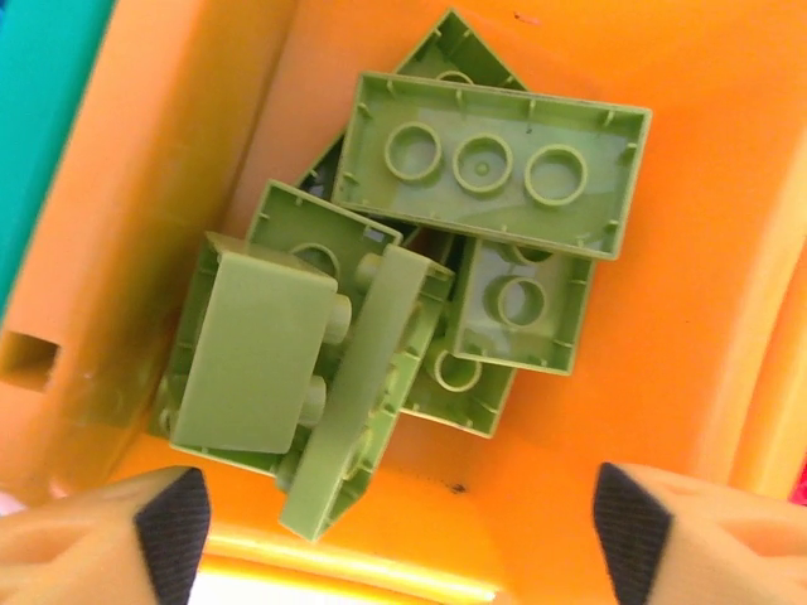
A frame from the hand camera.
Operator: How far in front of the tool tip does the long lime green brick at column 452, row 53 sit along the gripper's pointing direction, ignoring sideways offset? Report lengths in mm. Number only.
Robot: 108
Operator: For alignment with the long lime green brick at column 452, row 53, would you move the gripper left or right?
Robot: right
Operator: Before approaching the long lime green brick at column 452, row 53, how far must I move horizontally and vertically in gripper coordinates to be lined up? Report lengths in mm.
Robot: 17 to the right, then 75 up
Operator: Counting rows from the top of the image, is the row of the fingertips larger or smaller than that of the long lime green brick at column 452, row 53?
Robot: larger
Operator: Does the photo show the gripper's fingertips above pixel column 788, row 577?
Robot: yes
